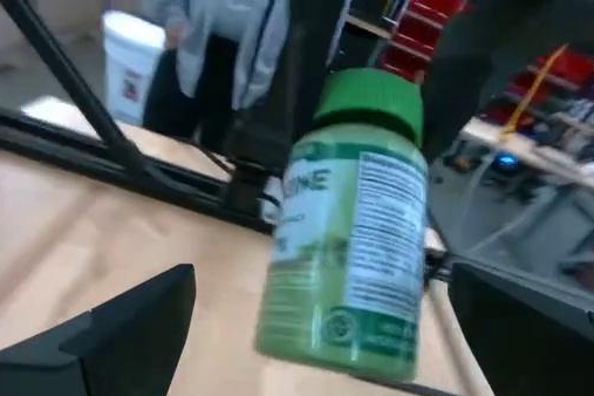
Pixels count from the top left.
The lateral and vertical move bringing the gripper in line with the bottle is 17mm to the right and 45mm up.
Only counting the approach direction, the bottle is forward of the fingertip plane by 29mm.
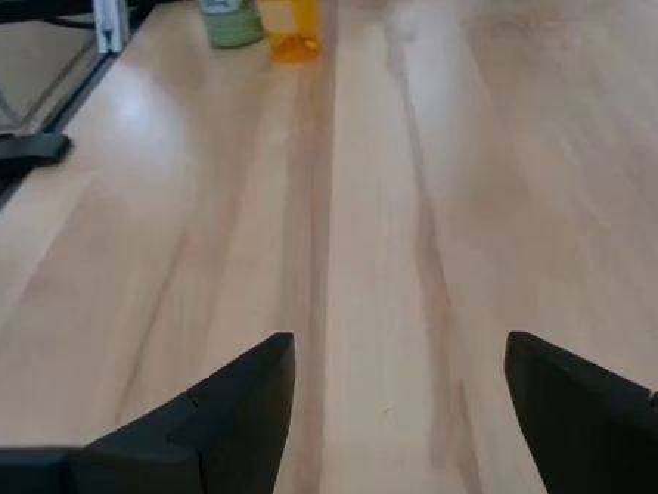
The lateral and vertical move bringing the gripper in line with the bottle at x=284, y=37 is 60mm to the left and 90mm up.
Only counting the approach direction, the bottle at x=284, y=37 is forward of the fingertip plane by 272mm.
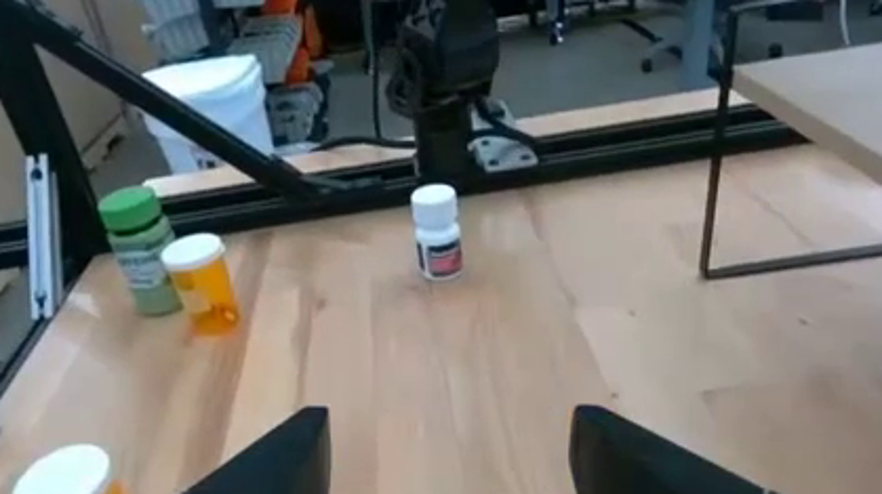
The lateral and vertical move bringing the gripper in line with the white bottle cap at x=59, y=488 is 159mm to the left and 128mm down.
Only counting the approach direction, the white bottle cap at x=59, y=488 is forward of the fingertip plane by 165mm.
